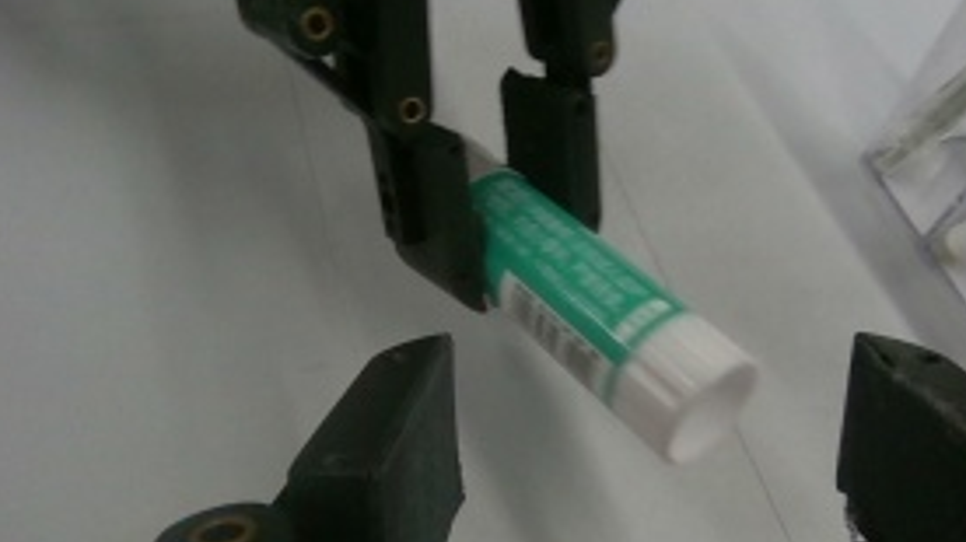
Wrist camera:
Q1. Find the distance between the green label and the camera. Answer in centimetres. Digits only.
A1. 14.8

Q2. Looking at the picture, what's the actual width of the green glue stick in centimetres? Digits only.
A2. 2.3

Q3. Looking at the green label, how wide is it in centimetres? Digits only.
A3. 2.2

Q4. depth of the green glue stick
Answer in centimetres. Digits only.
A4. 13.5

